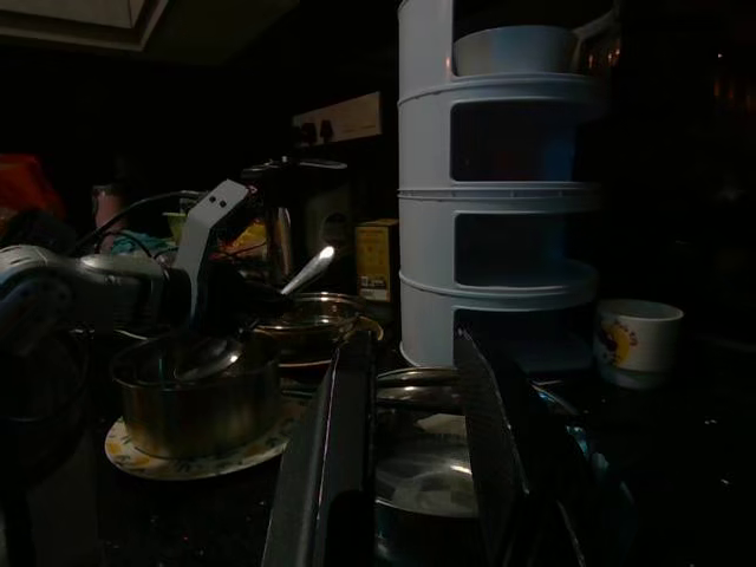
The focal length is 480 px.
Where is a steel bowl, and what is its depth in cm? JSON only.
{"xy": [177, 418], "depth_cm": 38.4}
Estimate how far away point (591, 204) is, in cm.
48.7
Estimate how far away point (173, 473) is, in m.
0.377
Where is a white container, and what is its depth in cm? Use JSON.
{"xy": [513, 47], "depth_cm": 46.6}
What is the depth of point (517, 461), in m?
0.070
